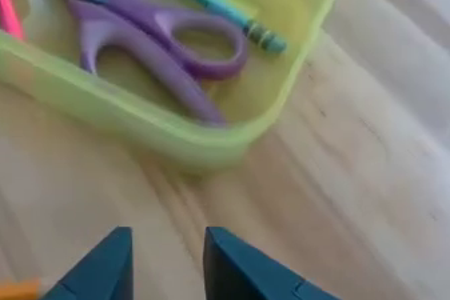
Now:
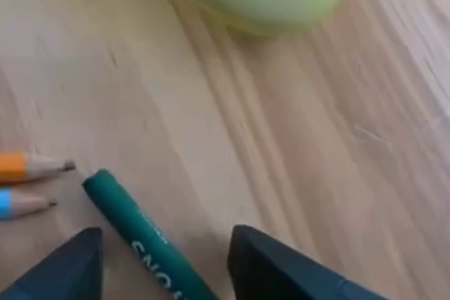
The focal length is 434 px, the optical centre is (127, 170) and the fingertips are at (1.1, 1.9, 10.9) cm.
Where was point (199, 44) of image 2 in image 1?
[158, 185]
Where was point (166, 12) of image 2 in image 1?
[130, 165]
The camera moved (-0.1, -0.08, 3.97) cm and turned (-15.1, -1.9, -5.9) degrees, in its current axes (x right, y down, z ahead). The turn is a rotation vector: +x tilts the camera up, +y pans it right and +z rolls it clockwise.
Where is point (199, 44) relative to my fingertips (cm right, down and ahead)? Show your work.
Match in image 1: (158, 185)
Lens distortion: small
With the camera's turn undone = (158, 185) rotated by (15.1, 1.9, 5.9) degrees = (178, 73)
Parallax in y = 73 - 44 = 29 px
Pixels from centre = 73 - 170 = -97 px
Depth = (focal length · move down - pixels from centre · move ahead) / parallax = (434 · (-0.08) - (-97) · 3.97) / 29 = (-34.72 - (-385.09)) / 29 = 350.37 / 29 = 12.1 cm
Right of the camera = (x - centre x) · depth / focal length = (199 - 127) · 12.1 / 434 = 2.0 cm
Down from the camera = (y - centre y) · depth / focal length = (44 - 170) · 12.1 / 434 = -3.5 cm
Offset = (right, down, depth) - fingertips = (2.0, -3.5, 12.1) - (1.1, 1.9, 10.9) = (0.9, -5.4, 1.2) cm
Between the fingers? no
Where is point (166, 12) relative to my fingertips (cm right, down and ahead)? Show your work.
Match in image 1: (130, 165)
Lens distortion: small
With the camera's turn undone = (130, 165) rotated by (15.1, 1.9, 5.9) degrees = (151, 49)
Parallax in y = 49 - 12 = 37 px
Pixels from centre = 49 - 170 = -121 px
Depth = (focal length · move down - pixels from centre · move ahead) / parallax = (434 · (-0.08) - (-121) · 3.97) / 37 = (-34.72 - (-480.37)) / 37 = 445.65 / 37 = 12.0 cm
Right of the camera = (x - centre x) · depth / focal length = (166 - 127) · 12.0 / 434 = 1.1 cm
Down from the camera = (y - centre y) · depth / focal length = (12 - 170) · 12.0 / 434 = -4.4 cm
Offset = (right, down, depth) - fingertips = (1.1, -4.4, 12.0) - (1.1, 1.9, 10.9) = (0.0, -6.3, 1.1) cm
Between the fingers? no
